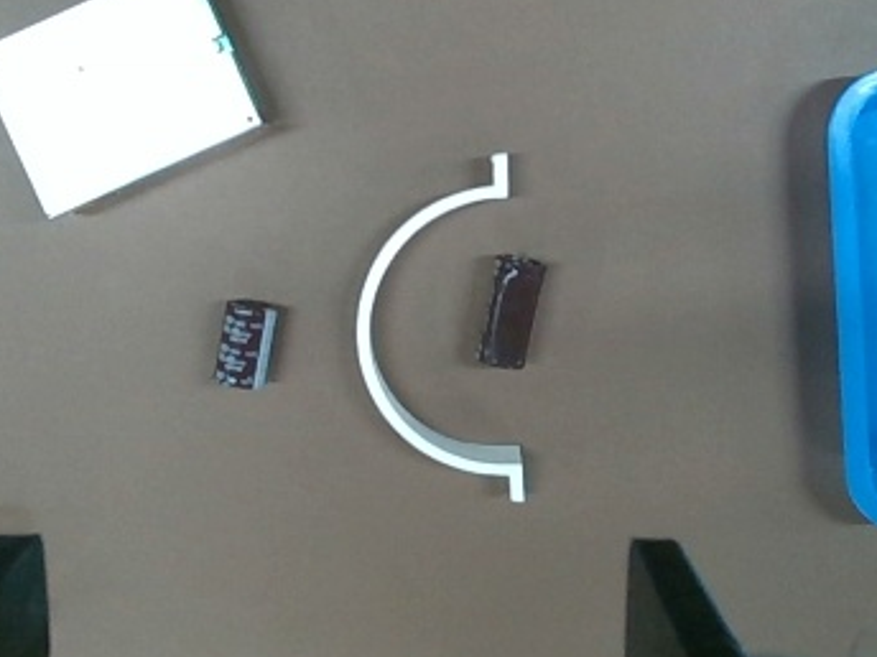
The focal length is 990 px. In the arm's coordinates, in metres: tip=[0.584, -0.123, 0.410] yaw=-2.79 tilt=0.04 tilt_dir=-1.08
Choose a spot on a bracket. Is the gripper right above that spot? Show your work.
Bracket: pixel (368, 334)
Going straight down, the gripper lands at: (386, 292)
Gap right in the image ≈ -0.010 m
Gap up in the image ≈ -0.021 m
Image right, in the arm's axes = (cos(yaw), sin(yaw)) = (cos(-2.79), sin(-2.79)) = (-0.939, -0.344)
Image up, in the arm's axes = (-sin(yaw), cos(yaw)) = (0.344, -0.939)
Move = gap right · image right + gap up · image up = -0.010 · (-0.939, -0.344) + (-0.021) · (0.344, -0.939) = (0.002, 0.023) m
Goal = tip + move = (0.584, -0.123) + (0.002, 0.023) = (0.586, -0.100) m
Distance to move = √(0.002² + 0.023²) = 0.023 m
Lined up (within 0.02 m)? 0.023 ≥ 0.02, so no
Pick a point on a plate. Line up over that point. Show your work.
Plate: pixel (121, 85)
Going straight down, the gripper lands at: (386, 292)
Gap right in the image ≈ -0.140 m
Gap up in the image ≈ 0.121 m
Image right, in the arm's axes = (cos(yaw), sin(yaw)) = (cos(-2.79), sin(-2.79)) = (-0.939, -0.344)
Image up, in the arm's axes = (-sin(yaw), cos(yaw)) = (0.344, -0.939)
Move = gap right · image right + gap up · image up = -0.140 · (-0.939, -0.344) + 0.121 · (0.344, -0.939) = (0.173, -0.065) m
Goal = tip + move = (0.584, -0.123) + (0.173, -0.065) = (0.757, -0.188) m
Distance to move = √(0.173² + (-0.065)²) = 0.185 m
Lined up already (within 0.02 m)? 0.185 ≥ 0.02, so no
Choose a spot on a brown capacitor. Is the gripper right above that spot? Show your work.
Brown capacitor: pixel (508, 311)
Going straight down, the gripper lands at: (386, 292)
Gap right in the image ≈ 0.069 m
Gap up in the image ≈ -0.009 m
Image right, in the arm's axes = (cos(yaw), sin(yaw)) = (cos(-2.79), sin(-2.79)) = (-0.939, -0.344)
Image up, in the arm's axes = (-sin(yaw), cos(yaw)) = (0.344, -0.939)
Move = gap right · image right + gap up · image up = 0.069 · (-0.939, -0.344) + (-0.009) · (0.344, -0.939) = (-0.068, -0.015) m
Goal = tip + move = (0.584, -0.123) + (-0.068, -0.015) = (0.516, -0.138) m
Distance to move = √((-0.068)² + (-0.015)²) = 0.070 m
Lined up (within 0.02 m)? 0.070 ≥ 0.02, so no
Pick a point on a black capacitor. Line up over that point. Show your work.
Black capacitor: pixel (251, 342)
Going straight down, the gripper lands at: (386, 292)
Gap right in the image ≈ -0.076 m
Gap up in the image ≈ -0.024 m
Image right, in the arm's axes = (cos(yaw), sin(yaw)) = (cos(-2.79), sin(-2.79)) = (-0.939, -0.344)
Image up, in the arm's axes = (-sin(yaw), cos(yaw)) = (0.344, -0.939)
Move = gap right · image right + gap up · image up = -0.076 · (-0.939, -0.344) + (-0.024) · (0.344, -0.939) = (0.063, 0.049) m
Goal = tip + move = (0.584, -0.123) + (0.063, 0.049) = (0.647, -0.074) m
Distance to move = √(0.063² + 0.049²) = 0.080 m
Lined up already (within 0.02 m)? 0.080 ≥ 0.02, so no
